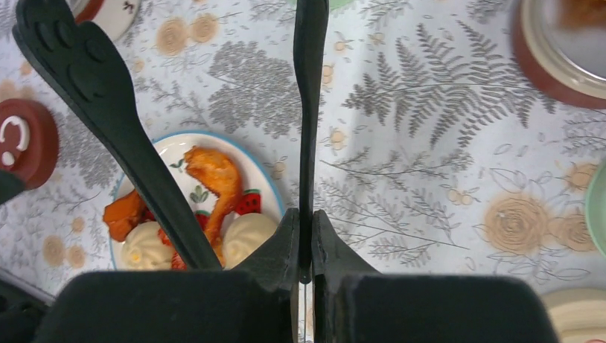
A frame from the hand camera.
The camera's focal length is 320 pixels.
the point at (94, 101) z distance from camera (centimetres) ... 10.4
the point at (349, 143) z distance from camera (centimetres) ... 27.8
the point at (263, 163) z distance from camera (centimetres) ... 30.6
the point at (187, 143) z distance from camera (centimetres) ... 31.6
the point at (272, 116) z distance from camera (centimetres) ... 30.4
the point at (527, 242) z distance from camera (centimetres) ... 23.2
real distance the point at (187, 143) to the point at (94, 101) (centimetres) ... 21.6
